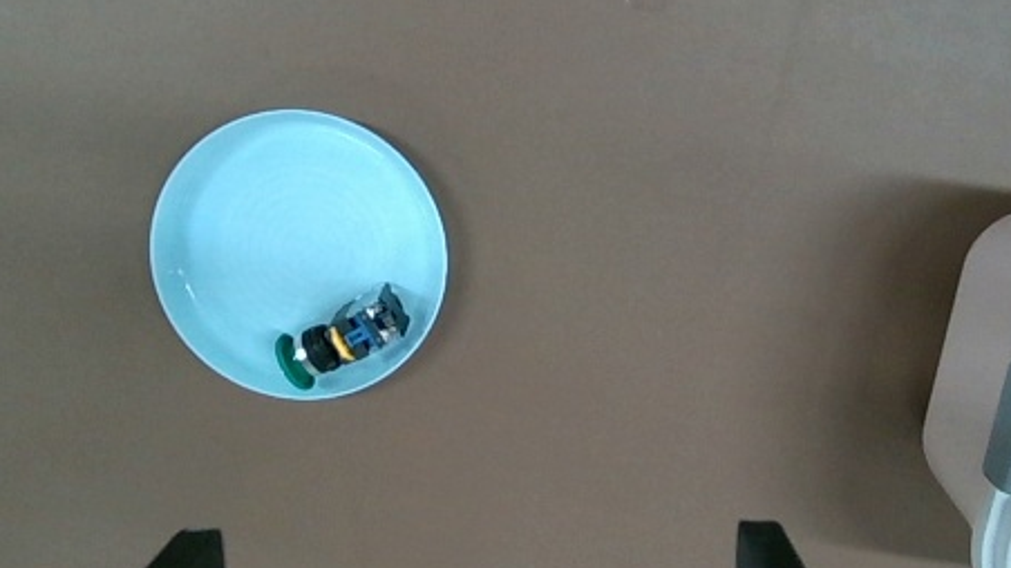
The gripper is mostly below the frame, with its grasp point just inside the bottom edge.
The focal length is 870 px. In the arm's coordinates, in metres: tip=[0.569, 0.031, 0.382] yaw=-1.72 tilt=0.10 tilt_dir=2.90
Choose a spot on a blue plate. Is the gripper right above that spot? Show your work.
Blue plate: at (294, 211)
Where the gripper would land: (530, 196)
Error right in the image: about -0.151 m
Error up in the image: about -0.005 m
Image right, in the arm's axes = (cos(yaw), sin(yaw)) = (cos(-1.72), sin(-1.72)) = (-0.149, -0.989)
Image up, in the arm's axes = (-sin(yaw), cos(yaw)) = (0.989, -0.149)
Move = error right * image right + error up * image up = -0.151 * (-0.149, -0.989) + (-0.005) * (0.989, -0.149) = (0.018, 0.150) m
Target = tip + move = (0.569, 0.031) + (0.018, 0.150) = (0.587, 0.181) m
Length of the move = sqrt(0.018^2 + 0.150^2) = 0.151 m
Lined up (within 0.02 m)? 0.151 >= 0.02, so no
